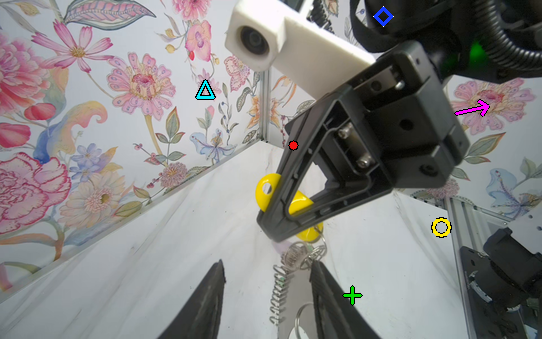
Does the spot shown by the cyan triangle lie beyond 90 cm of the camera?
No
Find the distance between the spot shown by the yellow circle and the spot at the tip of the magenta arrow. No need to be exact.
The distance is about 32 cm.
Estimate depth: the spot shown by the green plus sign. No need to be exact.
Depth: 38 cm.
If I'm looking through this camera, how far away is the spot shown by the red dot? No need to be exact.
It's roughly 12 cm from the lens.
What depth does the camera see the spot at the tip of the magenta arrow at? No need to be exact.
The depth is 50 cm.
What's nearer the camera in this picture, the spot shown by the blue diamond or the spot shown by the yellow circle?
Going with the spot shown by the blue diamond.
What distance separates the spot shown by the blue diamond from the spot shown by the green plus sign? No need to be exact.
Best guess: 42 cm.
